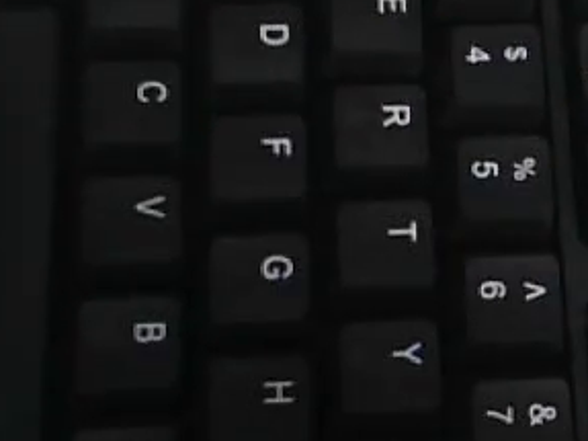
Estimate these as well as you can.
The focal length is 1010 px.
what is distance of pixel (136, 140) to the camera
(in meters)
0.160

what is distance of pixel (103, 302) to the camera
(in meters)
0.152

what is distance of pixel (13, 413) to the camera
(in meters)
0.148

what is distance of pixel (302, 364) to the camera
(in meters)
0.148

